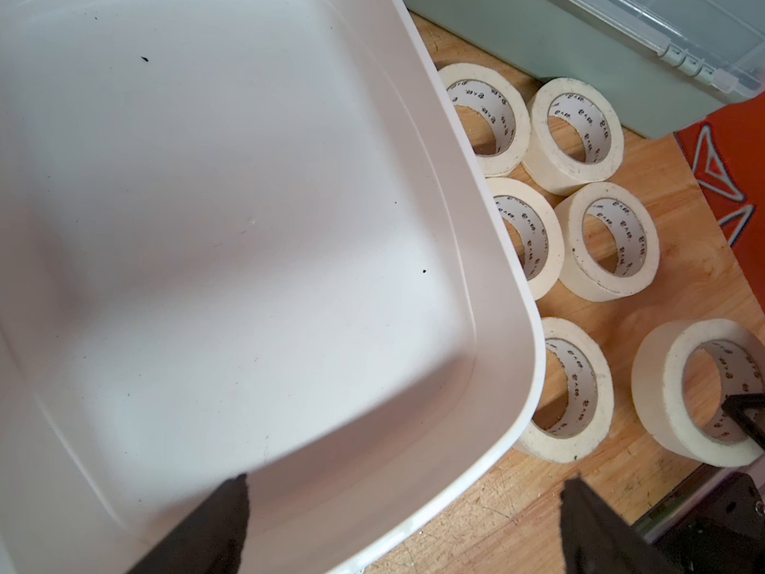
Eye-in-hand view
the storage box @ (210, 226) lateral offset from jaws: 0.153 metres to the left.
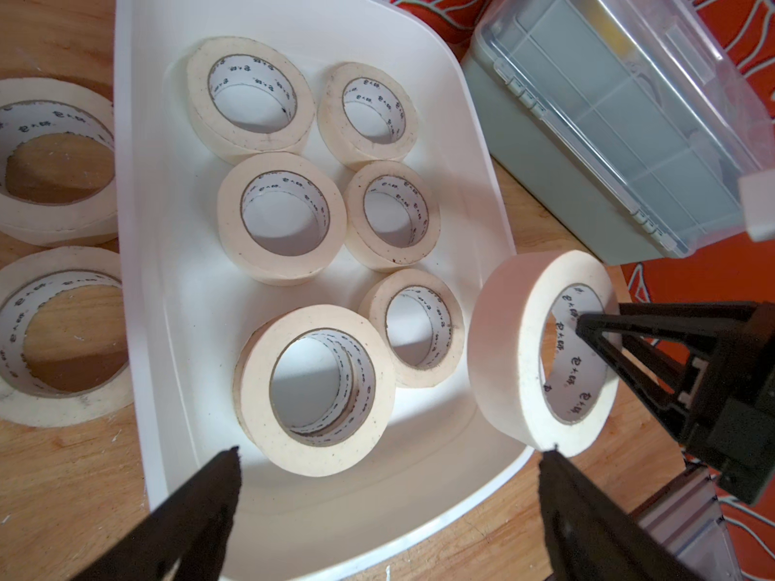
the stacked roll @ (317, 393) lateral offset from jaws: 0.062 metres to the left.
